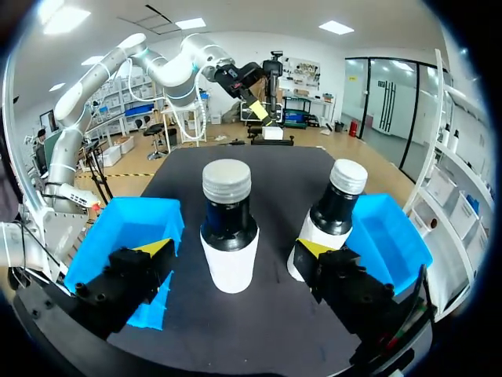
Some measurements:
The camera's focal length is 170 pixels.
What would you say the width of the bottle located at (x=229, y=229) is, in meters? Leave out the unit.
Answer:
0.057
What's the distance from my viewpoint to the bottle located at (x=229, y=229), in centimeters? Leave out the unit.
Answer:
14.1
